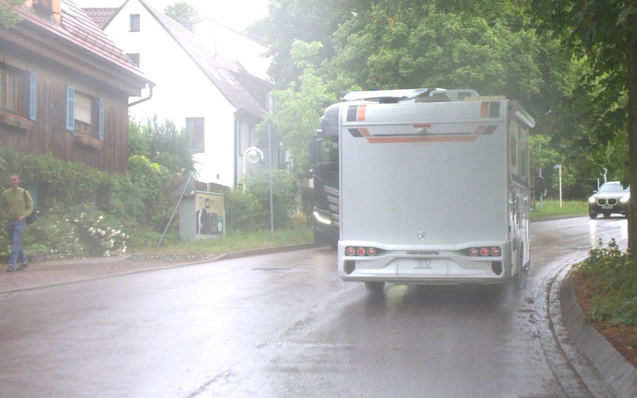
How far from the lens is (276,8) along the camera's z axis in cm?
4811

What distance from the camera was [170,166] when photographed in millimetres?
38401

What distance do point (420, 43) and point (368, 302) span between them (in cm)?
2739

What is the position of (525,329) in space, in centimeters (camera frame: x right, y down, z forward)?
(224, 141, 1325)

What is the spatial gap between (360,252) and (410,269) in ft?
2.24

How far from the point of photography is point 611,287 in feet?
47.5

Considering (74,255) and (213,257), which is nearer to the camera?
(213,257)

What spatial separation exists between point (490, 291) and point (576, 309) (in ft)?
3.92

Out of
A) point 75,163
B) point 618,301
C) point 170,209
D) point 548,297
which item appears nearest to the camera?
point 618,301

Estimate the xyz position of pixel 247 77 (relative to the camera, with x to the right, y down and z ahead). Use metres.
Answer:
(-3.27, -5.60, 56.78)

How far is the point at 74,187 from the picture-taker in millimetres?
30245

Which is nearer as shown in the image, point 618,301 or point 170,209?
point 618,301

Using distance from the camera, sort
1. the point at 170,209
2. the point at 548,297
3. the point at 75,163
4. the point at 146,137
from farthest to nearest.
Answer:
the point at 146,137
the point at 170,209
the point at 75,163
the point at 548,297

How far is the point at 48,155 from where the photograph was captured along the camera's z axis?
29334mm

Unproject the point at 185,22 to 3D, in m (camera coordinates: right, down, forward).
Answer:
(-5.76, -7.62, 53.24)

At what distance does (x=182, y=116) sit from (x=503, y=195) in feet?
111

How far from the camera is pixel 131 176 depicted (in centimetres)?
3466

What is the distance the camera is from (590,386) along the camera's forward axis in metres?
9.55

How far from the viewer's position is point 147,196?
34.6m

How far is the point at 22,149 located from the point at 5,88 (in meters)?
1.45

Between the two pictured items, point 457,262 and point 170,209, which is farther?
point 170,209

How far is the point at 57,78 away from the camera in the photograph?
98.5 feet

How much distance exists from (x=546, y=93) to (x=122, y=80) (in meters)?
21.1
